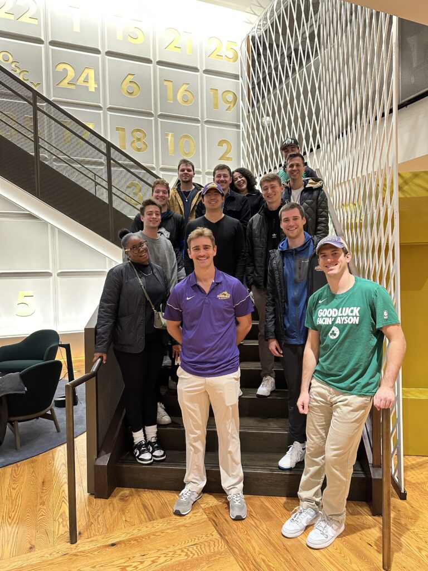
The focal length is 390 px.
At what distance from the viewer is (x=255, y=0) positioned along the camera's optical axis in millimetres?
6461

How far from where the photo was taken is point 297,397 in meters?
2.15

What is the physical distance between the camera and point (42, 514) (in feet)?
6.90

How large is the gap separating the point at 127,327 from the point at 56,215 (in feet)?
9.25

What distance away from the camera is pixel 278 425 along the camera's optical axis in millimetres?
2463

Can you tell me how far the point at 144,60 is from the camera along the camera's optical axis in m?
6.24

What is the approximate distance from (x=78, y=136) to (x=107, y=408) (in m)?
3.40

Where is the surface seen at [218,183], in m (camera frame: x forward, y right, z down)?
(2.95, 0.03, -0.76)

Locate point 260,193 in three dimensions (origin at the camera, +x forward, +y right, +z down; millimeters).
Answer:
(3303, 390, -773)

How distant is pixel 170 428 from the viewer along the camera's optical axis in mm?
2465

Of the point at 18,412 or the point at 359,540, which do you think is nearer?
the point at 359,540

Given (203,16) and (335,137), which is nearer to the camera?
(335,137)

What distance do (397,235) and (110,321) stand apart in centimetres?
168

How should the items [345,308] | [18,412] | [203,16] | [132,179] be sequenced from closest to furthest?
[345,308] → [18,412] → [132,179] → [203,16]

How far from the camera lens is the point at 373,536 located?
184 centimetres

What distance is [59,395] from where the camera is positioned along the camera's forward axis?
13.2 feet

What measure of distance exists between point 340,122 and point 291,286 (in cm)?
185

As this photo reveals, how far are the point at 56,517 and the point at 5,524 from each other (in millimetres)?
244

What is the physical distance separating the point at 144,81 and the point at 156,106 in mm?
410

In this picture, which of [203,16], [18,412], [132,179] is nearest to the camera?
[18,412]

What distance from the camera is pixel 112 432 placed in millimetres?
2359

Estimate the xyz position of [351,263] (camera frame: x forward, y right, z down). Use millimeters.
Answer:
(2803, 977, -156)

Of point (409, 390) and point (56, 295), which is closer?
point (409, 390)
